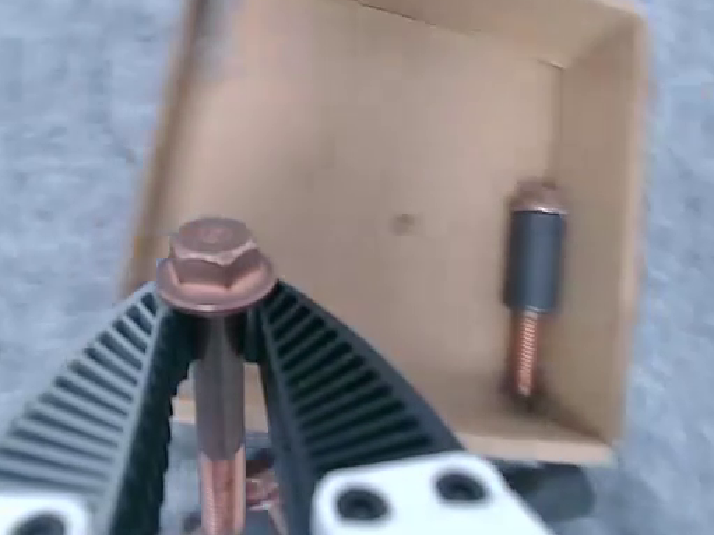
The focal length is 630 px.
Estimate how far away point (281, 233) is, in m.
0.202
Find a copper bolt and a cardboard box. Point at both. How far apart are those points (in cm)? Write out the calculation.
Copper bolt: at (214, 275), depth ≈ 10.5 cm
Cardboard box: at (377, 70), depth ≈ 21.5 cm
Gap in the image plane ≈ 7.6 cm
Depth gap = 21.5 − 10.5 = 11.0 cm
Total distance = √(gap in the image plane² + depth gap²) = √(7.6² + 11.0²) = 13.4 cm
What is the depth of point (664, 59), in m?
0.244
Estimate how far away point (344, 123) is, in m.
0.210
